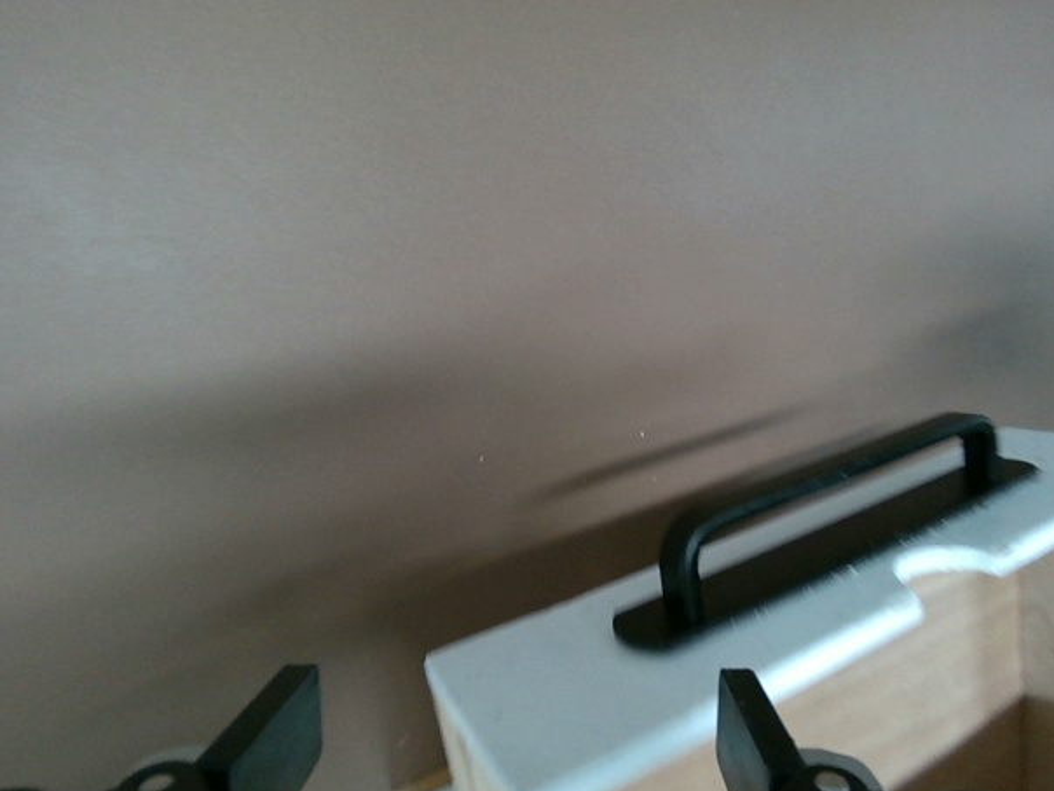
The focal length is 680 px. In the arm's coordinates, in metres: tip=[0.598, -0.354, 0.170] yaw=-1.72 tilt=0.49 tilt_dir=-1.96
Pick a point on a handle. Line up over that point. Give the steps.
Handle: pixel (821, 514)
Where the gripper would land: (370, 496)
Offset right in the image ≈ 0.159 m
Offset up in the image ≈ 0.000 m
Image right, in the arm's axes = (cos(yaw), sin(yaw)) = (cos(-1.72), sin(-1.72)) = (-0.149, -0.989)
Image up, in the arm's axes = (-sin(yaw), cos(yaw)) = (0.989, -0.149)
Move = offset right × image right + offset up × image up = 0.159 × (-0.149, -0.989) + 0.000 × (0.989, -0.149) = (-0.024, -0.157) m
New position = tip + move = (0.598, -0.354) + (-0.024, -0.157) = (0.574, -0.511) m
Distance to move = √((-0.024)² + (-0.157)²) = 0.159 m
Already lined up (within 0.02 m)? 0.159 ≥ 0.02, so no
